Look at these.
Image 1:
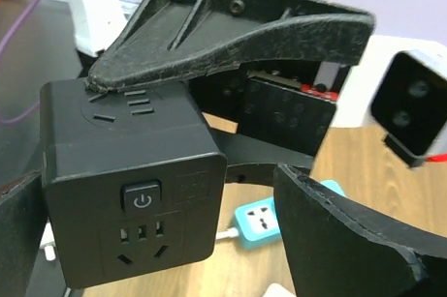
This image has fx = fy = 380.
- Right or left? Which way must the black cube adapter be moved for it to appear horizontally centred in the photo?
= right
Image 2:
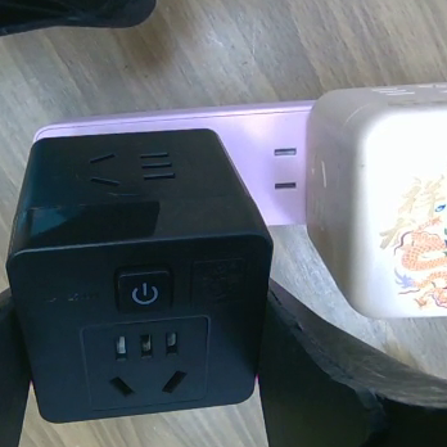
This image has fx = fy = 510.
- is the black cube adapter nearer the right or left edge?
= left
